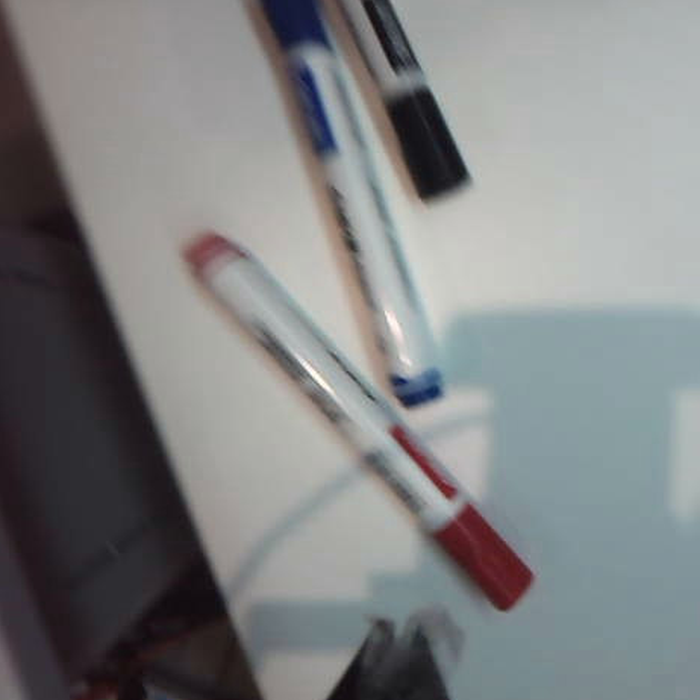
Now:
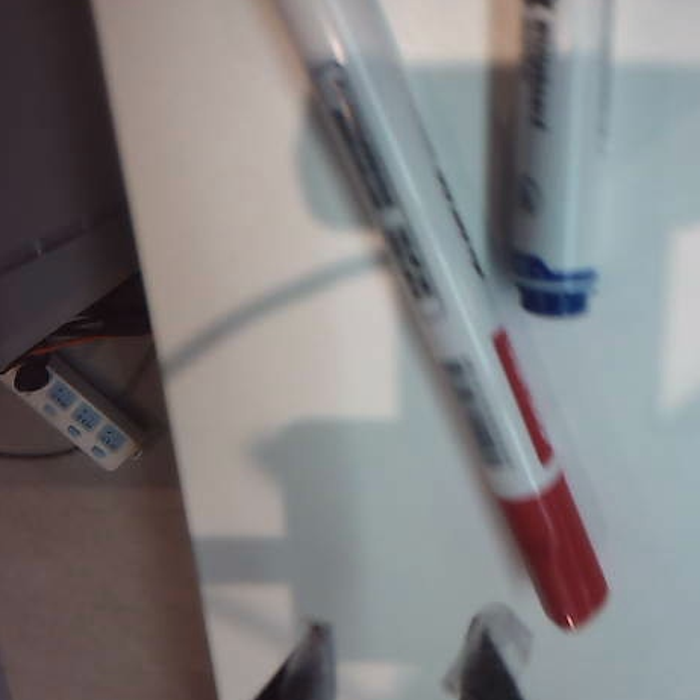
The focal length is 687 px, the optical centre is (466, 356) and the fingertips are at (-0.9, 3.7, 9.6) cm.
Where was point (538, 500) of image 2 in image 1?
[456, 523]
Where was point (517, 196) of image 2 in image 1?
[375, 345]
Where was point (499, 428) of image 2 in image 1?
[411, 484]
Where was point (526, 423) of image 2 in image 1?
[429, 477]
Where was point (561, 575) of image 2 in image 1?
[489, 569]
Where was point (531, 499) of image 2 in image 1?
[451, 523]
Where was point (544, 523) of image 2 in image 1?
[465, 536]
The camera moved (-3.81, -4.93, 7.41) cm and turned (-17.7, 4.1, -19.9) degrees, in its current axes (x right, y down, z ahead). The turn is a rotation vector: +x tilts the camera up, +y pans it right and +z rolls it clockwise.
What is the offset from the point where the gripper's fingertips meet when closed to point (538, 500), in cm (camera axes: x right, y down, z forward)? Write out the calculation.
Match in image 1: (456, 523)
Lens distortion: small
Without the rotation = (456, 523) rotated by (17.7, -4.1, 19.9) degrees = (389, 290)
Shift in y = 290 - 500 = -210 px
Pixels from centre = 290 - 356 = -66 px
Depth = (focal length * move down - pixels from centre * move ahead) / shift = (687 * (-4.93) - (-66) * 7.41) / (-210) = (-3386.91 - (-489.06)) / (-210) = -2897.85 / (-210) = 13.8 cm
Right of the camera = (x - centre x) * depth / focal length = (538 - 466) * 13.8 / 687 = 1.4 cm
Down from the camera = (y - centre y) * depth / focal length = (500 - 356) * 13.8 / 687 = 2.9 cm
Offset = (right, down, depth) - fingertips = (1.4, 2.9, 13.8) - (-0.9, 3.7, 9.6) = (2.3, -0.8, 4.2) cm
Between the fingers? no
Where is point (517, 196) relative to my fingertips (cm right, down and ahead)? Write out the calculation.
Match in image 1: (375, 345)
Lens distortion: small
Without the rotation = (375, 345) rotated by (17.7, -4.1, 19.9) degrees = (366, 85)
Shift in x = 366 - 517 = -151 px
Pixels from centre = 366 - 466 = -100 px
Depth = (focal length * move right - pixels from centre * move ahead) / shift = (687 * (-3.81) - (-100) * 7.41) / (-151) = (-2617.47 - (-741)) / (-151) = -1876.47 / (-151) = 12.4 cm
Right of the camera = (x - centre x) * depth / focal length = (517 - 466) * 12.4 / 687 = 0.9 cm
Down from the camera = (y - centre y) * depth / focal length = (196 - 356) * 12.4 / 687 = -2.9 cm
Offset = (right, down, depth) - fingertips = (0.9, -2.9, 12.4) - (-0.9, 3.7, 9.6) = (1.8, -6.6, 2.8) cm
Between the fingers? no
